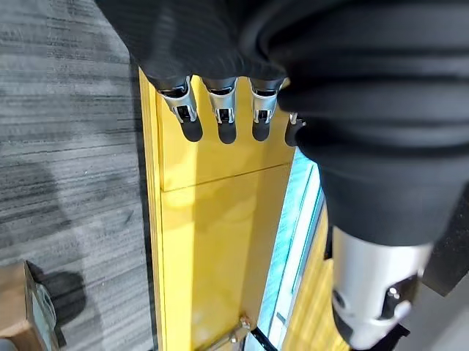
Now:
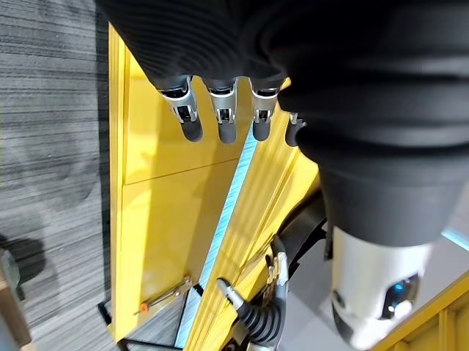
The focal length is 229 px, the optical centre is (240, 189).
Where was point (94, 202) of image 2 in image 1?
[135, 226]
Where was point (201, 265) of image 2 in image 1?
[258, 303]
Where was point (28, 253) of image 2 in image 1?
[67, 289]
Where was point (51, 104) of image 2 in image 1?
[85, 113]
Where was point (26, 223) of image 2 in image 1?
[63, 252]
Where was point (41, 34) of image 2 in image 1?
[70, 33]
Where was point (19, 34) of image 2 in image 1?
[47, 34]
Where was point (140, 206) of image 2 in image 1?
[183, 222]
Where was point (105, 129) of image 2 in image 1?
[144, 141]
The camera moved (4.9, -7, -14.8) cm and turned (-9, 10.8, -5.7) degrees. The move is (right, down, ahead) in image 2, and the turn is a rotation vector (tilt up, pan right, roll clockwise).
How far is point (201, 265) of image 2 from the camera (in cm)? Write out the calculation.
Same point in image 1: (258, 303)
Lens distortion: small
Corrected for the turn = (258, 303) rotated by (9, -10.8, 5.7) degrees = (206, 261)
Disparity in x = 206 - 201 = 5 px, too small to triangulate
Depth by eye ~ 120.7 cm
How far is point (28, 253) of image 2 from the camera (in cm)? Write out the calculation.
Same point in image 1: (67, 289)
Lens distortion: small
Corrected for the turn = (67, 289) rotated by (9, -10.8, 5.7) degrees = (-9, 241)
Disparity in x = -9 - 28 = -37 px
Pixels from centre = -9 - 240 = -249 px
Depth = (focal length * move right - pixels from centre * move ahead) / disparity = (229 * 4.9 - (-249) * (-14.8)) / (-37) = (1122.1 - 3685.2) / (-37) = -2563.1 / (-37) = 69.3 cm
